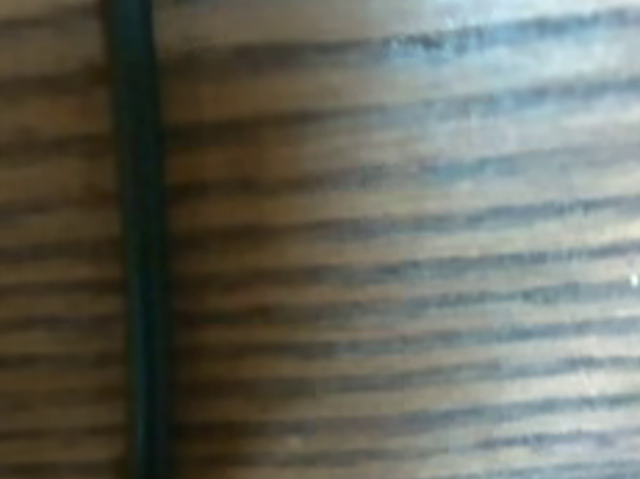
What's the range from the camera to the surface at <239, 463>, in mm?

91 mm

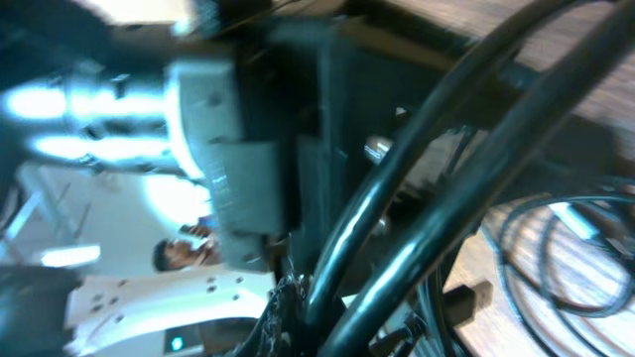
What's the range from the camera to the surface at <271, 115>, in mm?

71 mm

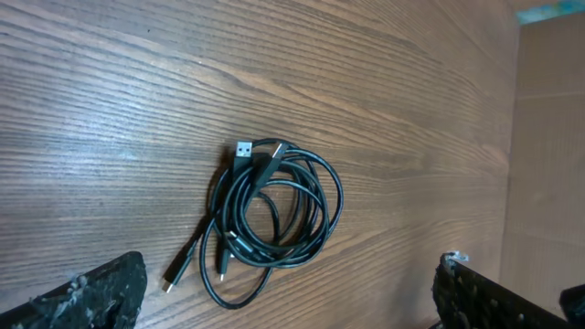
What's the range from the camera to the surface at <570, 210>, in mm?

760 mm

